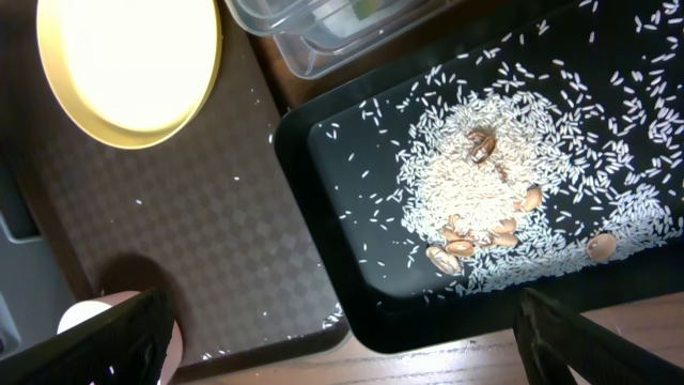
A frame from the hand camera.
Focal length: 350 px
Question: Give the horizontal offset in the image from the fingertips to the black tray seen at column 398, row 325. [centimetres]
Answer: Just about 4.6 cm to the right.

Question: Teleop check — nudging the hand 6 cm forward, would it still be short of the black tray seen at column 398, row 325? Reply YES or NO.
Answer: YES

